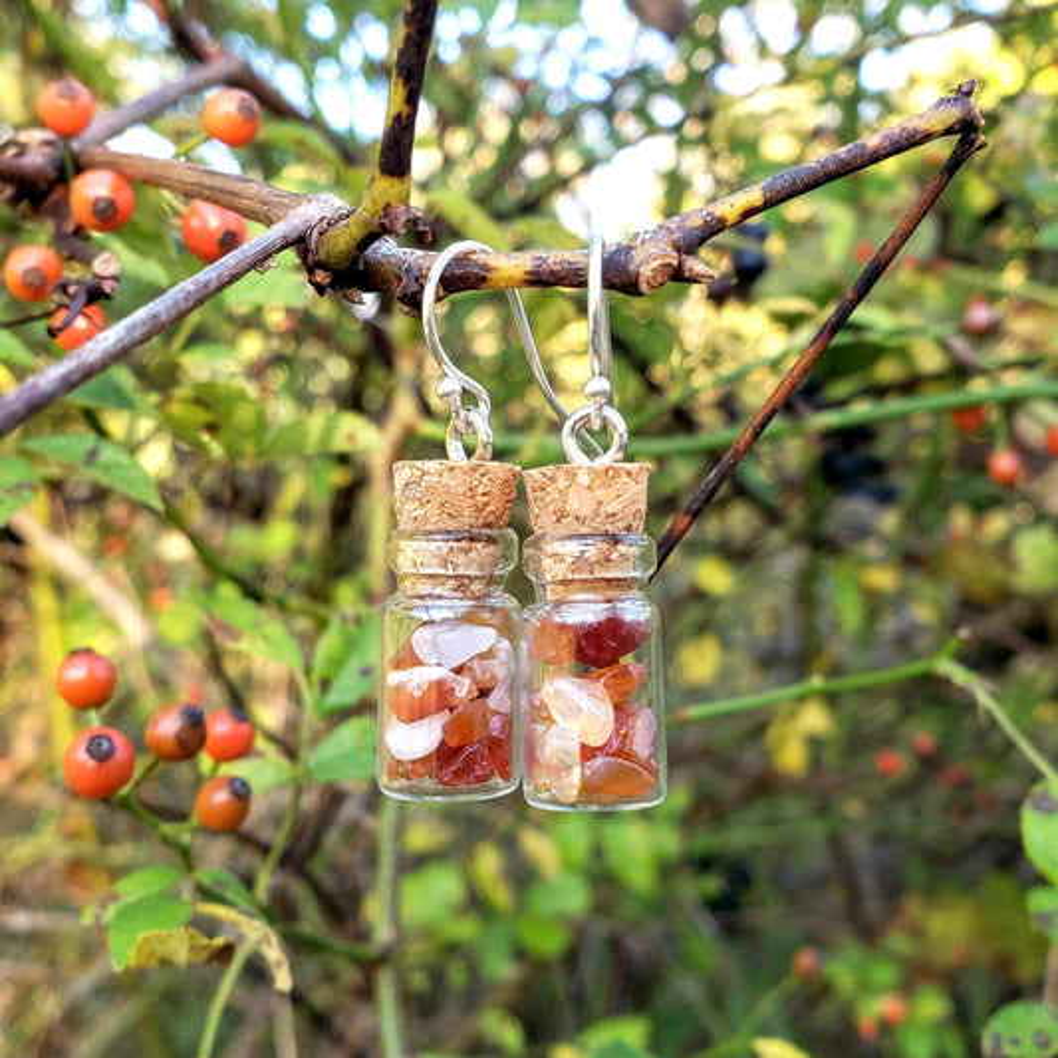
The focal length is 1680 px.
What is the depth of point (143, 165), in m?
0.14
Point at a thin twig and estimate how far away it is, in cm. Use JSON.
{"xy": [814, 348], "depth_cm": 12.4}
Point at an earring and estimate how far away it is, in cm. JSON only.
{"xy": [590, 612], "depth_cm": 13.0}
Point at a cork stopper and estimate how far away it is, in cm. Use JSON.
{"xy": [453, 495], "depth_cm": 13.0}
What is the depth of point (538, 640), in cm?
13.2
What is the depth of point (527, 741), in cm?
13.4
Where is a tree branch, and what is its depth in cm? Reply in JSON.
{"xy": [660, 243], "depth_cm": 11.0}
